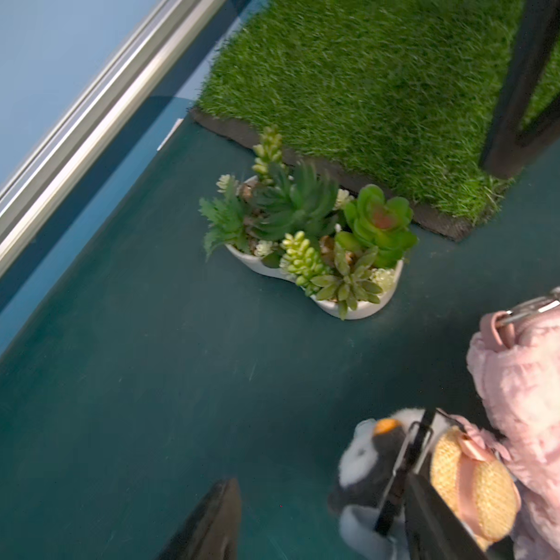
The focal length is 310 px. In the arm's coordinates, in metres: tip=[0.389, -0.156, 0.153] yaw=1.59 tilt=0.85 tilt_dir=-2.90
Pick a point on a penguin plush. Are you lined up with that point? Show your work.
Penguin plush: pixel (368, 461)
Going straight down, the gripper lands at: (349, 461)
Error right in the image: about 0.009 m
Error up in the image: about 0.001 m
Image right, in the arm's axes = (cos(yaw), sin(yaw)) = (cos(1.59), sin(1.59)) = (-0.019, 1.000)
Image up, in the arm's axes = (-sin(yaw), cos(yaw)) = (-1.000, -0.019)
Move = error right * image right + error up * image up = 0.009 * (-0.019, 1.000) + 0.001 * (-1.000, -0.019) = (-0.001, 0.009) m
Goal = tip + move = (0.389, -0.156) + (-0.001, 0.009) = (0.388, -0.147) m
Length of the move = sqrt((-0.001)^2 + 0.009^2) = 0.009 m
Lined up (within 0.02 m)? 0.009 < 0.02, so yes
